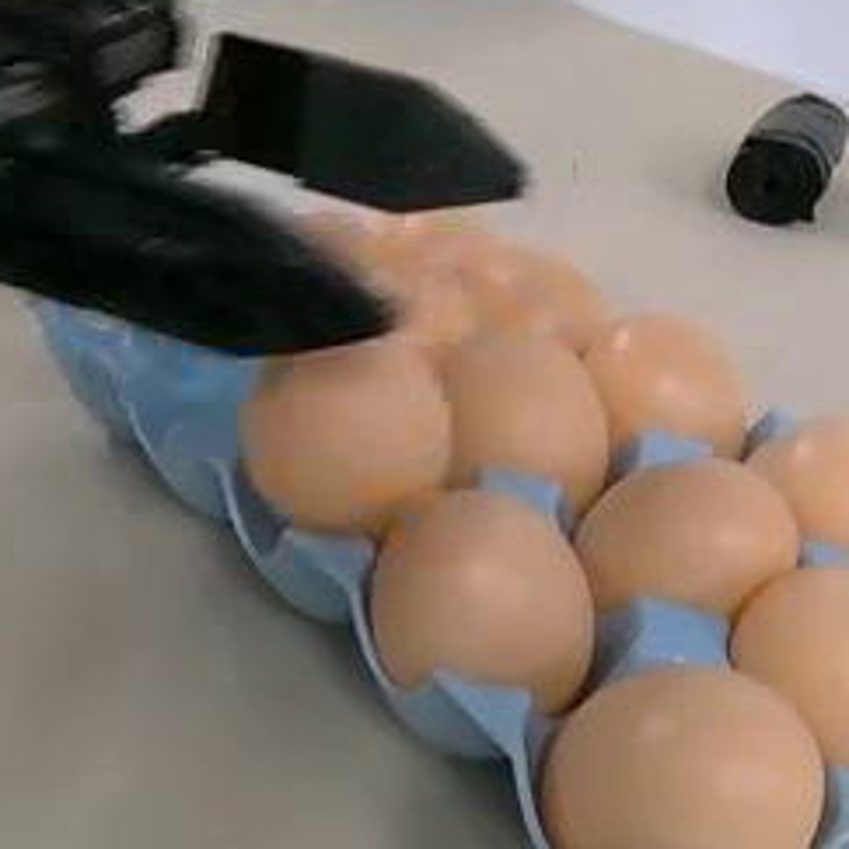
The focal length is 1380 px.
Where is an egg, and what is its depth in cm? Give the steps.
Location: (686, 773)
Edges: (550, 748), (824, 805)
Span in pixels = √((824 − 550)² + (805 − 748)²) = 280 px
Physical span ≈ 4.5 cm
Distance = focal length × physical span / span in pixels = 1380 × 4.5 / 280 = 22.2 cm
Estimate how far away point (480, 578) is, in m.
0.254
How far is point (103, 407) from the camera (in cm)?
36.0
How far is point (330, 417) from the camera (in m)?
0.281
